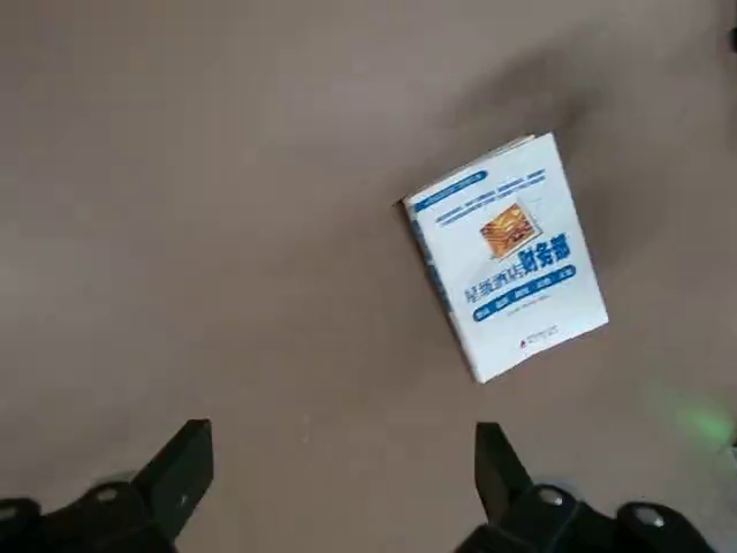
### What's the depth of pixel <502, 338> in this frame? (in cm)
52.1

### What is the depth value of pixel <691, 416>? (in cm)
71.3

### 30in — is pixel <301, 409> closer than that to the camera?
Yes.

